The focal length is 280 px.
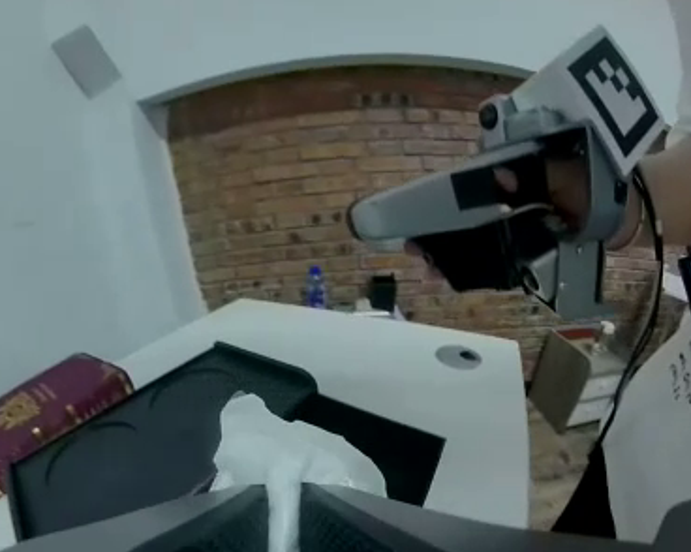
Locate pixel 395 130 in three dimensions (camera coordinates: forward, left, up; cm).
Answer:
(112.2, -20.4, 56.9)

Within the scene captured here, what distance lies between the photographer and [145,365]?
0.413 meters

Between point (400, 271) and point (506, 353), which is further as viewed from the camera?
point (400, 271)

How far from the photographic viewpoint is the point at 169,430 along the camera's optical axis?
179 mm

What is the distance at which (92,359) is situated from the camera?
33.0 centimetres

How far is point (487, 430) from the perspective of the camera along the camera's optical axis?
28.4cm

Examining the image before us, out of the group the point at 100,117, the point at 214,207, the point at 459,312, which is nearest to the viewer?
the point at 100,117

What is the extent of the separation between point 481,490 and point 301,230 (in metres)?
1.093

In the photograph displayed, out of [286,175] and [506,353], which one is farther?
[286,175]

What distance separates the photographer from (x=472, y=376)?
1.275 ft

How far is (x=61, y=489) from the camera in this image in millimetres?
101

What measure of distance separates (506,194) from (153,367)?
53.4 cm

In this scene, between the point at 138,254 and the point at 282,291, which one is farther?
the point at 282,291

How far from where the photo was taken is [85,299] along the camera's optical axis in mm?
652

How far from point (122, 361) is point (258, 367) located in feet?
1.240

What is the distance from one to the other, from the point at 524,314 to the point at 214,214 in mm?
1518

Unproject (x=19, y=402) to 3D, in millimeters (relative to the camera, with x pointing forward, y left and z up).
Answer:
(206, 451, -150)

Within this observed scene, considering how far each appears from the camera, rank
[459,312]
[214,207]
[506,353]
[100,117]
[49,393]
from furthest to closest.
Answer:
[459,312]
[214,207]
[100,117]
[506,353]
[49,393]

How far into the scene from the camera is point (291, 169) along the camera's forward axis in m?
1.123

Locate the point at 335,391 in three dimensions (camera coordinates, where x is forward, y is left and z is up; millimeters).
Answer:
(358, 10, -153)

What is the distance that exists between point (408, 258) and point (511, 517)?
111.3 centimetres

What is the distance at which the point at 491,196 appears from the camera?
5.87 inches

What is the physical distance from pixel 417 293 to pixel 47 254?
1.366 metres
